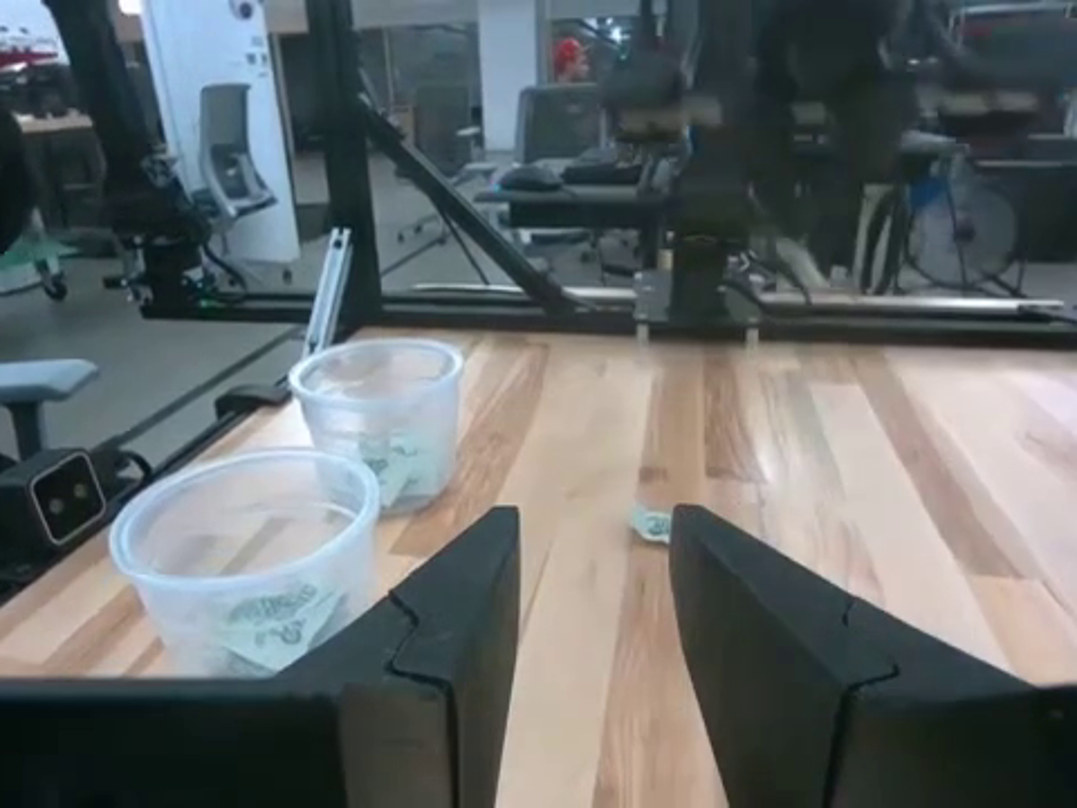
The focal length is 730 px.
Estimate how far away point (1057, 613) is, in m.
0.351
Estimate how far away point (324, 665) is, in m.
0.061
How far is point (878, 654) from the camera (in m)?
0.062
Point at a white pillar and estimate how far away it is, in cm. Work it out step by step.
Pixel: (512, 52)
Edges: (481, 75), (541, 75)
Span in the image = 541 - 481 = 60 px
Actual span: about 32.0 cm
Depth = focal length * actual span / span in the image = 730 * 32.0 / 60 = 389.3 cm
